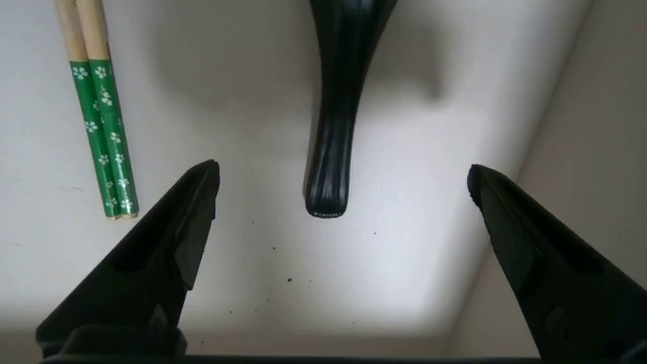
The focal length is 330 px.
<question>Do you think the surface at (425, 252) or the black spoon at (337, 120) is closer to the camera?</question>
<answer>The black spoon at (337, 120) is the nearer one.</answer>
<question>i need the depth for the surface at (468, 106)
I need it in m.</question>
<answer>Around 0.173 m.</answer>
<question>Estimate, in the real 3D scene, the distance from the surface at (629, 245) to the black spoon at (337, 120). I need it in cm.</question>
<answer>Straight line: 12.9 cm.</answer>
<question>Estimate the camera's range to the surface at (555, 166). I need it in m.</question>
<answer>About 0.167 m from the camera.</answer>
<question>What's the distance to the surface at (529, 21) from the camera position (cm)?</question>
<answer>The camera is 15.6 cm from the surface at (529, 21).</answer>
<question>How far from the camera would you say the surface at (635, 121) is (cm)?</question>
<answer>The depth is 13.2 cm.</answer>
